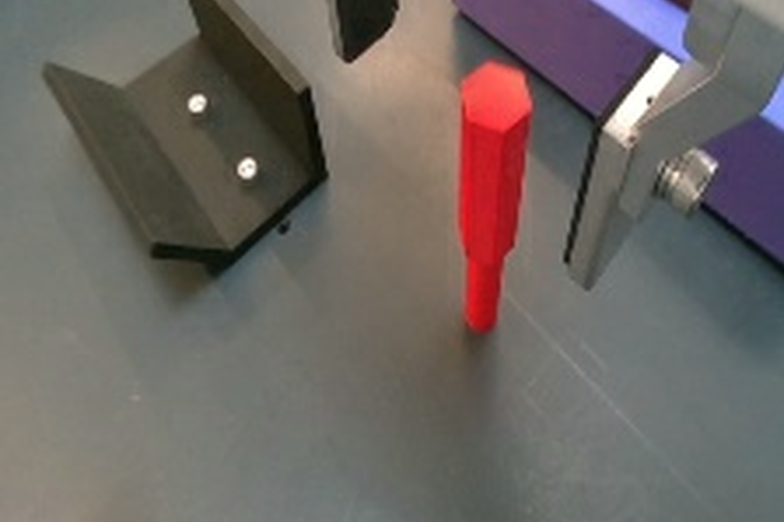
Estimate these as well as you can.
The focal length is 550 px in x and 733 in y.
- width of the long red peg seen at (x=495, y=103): 2 cm
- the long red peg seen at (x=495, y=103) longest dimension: 9 cm
